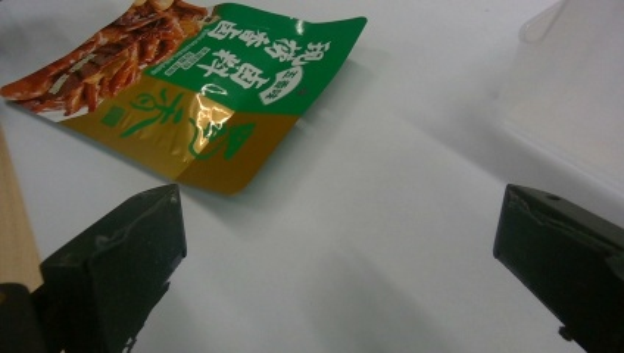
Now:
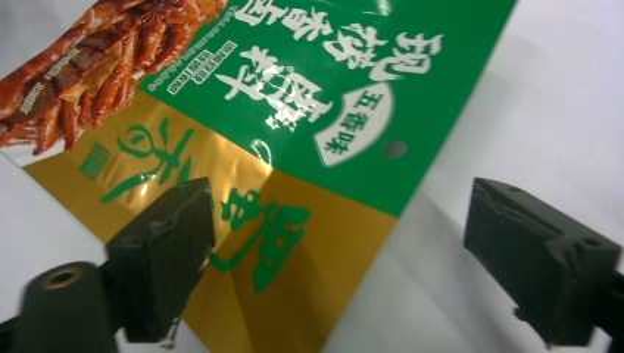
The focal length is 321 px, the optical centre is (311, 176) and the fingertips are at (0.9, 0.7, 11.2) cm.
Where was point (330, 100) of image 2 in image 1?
[268, 77]
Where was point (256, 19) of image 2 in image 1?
[222, 36]
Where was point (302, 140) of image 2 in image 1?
[251, 96]
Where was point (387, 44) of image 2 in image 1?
[302, 48]
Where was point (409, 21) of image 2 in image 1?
[314, 37]
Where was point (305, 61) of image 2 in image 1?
[253, 57]
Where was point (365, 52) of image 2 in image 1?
[289, 53]
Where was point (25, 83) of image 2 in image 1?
[51, 76]
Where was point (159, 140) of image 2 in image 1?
[160, 100]
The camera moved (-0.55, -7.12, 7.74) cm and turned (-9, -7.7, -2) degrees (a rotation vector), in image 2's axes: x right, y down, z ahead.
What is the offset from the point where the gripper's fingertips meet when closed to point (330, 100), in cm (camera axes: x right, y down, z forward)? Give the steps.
Match in image 1: (268, 77)
Lens distortion: small
Without the rotation = (268, 77) rotated by (9, 7.7, 2) degrees = (315, 19)
Shift in y = 19 − 100 = -81 px
Pixels from centre = 19 − 176 = -157 px
Depth = (focal length × move down − pixels from centre × move ahead) ÷ shift = (321 × (-7.12) − (-157) × 7.74) ÷ (-81) = (-2285.52 − (-1215.18)) ÷ (-81) = -1070.34 ÷ (-81) = 13.2 cm
Right of the camera = (x − centre x) × depth ÷ focal length = (330 − 311) × 13.2 ÷ 321 = 0.8 cm
Down from the camera = (y − centre y) × depth ÷ focal length = (100 − 176) × 13.2 ÷ 321 = -3.1 cm
Offset = (right, down, depth) − fingertips = (0.8, -3.1, 13.2) − (0.9, 0.7, 11.2) = (-0.1, -3.8, 2.0) cm
Would closing now pinch that exact spot? no
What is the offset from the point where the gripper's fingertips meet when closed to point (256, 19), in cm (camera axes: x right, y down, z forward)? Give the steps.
Match in image 1: (222, 36)
Lens distortion: small
Without the rotation = (222, 36) rotated by (9, 7.7, 2) degrees = (268, -26)
Shift in y = -26 − 19 = -45 px
Pixels from centre = -26 − 176 = -202 px
Depth = (focal length × move down − pixels from centre × move ahead) ÷ shift = (321 × (-7.12) − (-202) × 7.74) ÷ (-45) = (-2285.52 − (-1563.48)) ÷ (-45) = -722.04 ÷ (-45) = 16.0 cm
Right of the camera = (x − centre x) × depth ÷ focal length = (256 − 311) × 16.0 ÷ 321 = -2.7 cm
Down from the camera = (y − centre y) × depth ÷ focal length = (19 − 176) × 16.0 ÷ 321 = -7.8 cm
Offset = (right, down, depth) − fingertips = (-2.7, -7.8, 16.0) − (0.9, 0.7, 11.2) = (-3.6, -8.5, 4.8) cm
Would closing now pinch that exact spot? no
